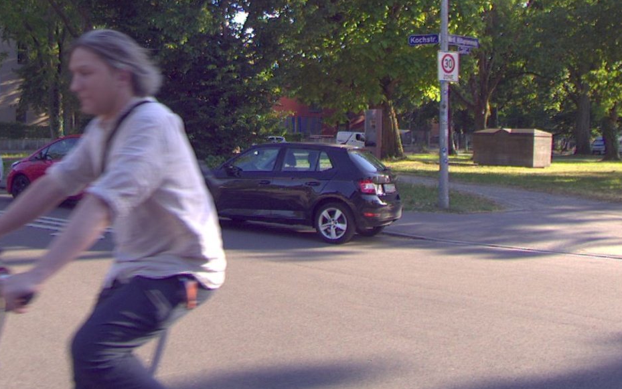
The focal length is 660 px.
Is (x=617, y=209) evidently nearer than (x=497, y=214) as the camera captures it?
No

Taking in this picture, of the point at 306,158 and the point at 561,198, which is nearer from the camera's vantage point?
the point at 306,158

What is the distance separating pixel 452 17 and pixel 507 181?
9.42 metres

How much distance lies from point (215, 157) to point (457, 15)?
25008mm

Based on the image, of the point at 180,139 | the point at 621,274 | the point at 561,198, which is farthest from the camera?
the point at 561,198

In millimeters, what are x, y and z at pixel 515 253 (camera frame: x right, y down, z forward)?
(2598, 705, 9476)

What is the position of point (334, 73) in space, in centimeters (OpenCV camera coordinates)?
(100, -532, 3040)

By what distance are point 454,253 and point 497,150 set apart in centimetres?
2425

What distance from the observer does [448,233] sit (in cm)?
1138

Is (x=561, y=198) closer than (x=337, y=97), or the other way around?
(x=561, y=198)

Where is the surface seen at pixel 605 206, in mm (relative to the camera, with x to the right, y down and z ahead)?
(5794, 149, 14796)

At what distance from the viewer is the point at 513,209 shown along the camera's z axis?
13.7 meters

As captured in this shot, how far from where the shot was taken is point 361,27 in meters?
26.4

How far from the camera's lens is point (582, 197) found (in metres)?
16.1

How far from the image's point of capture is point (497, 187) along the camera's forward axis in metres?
17.1

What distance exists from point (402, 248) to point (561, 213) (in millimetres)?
5402

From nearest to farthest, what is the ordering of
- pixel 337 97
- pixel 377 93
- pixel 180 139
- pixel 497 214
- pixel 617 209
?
pixel 180 139 < pixel 497 214 < pixel 617 209 < pixel 377 93 < pixel 337 97

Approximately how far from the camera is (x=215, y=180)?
2.14 m

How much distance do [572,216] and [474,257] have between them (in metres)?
5.05

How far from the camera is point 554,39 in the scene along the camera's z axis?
17947 millimetres

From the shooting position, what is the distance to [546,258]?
9.20m

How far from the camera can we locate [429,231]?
11452 mm

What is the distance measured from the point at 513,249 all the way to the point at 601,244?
175cm
